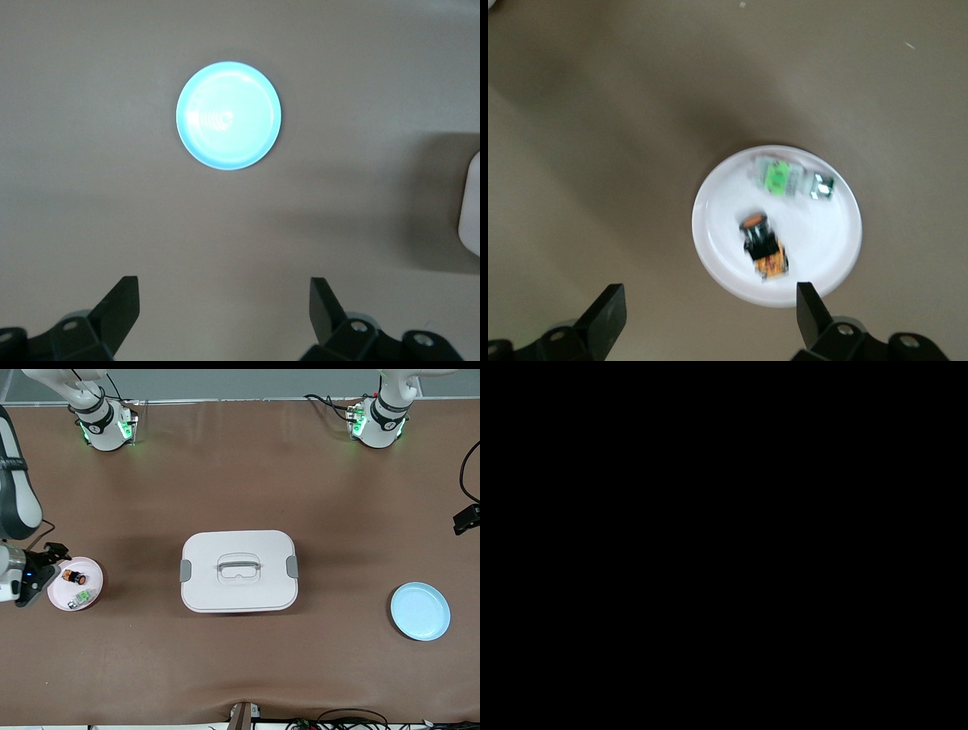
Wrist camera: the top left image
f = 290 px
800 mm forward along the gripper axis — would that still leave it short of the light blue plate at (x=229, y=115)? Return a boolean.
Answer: False
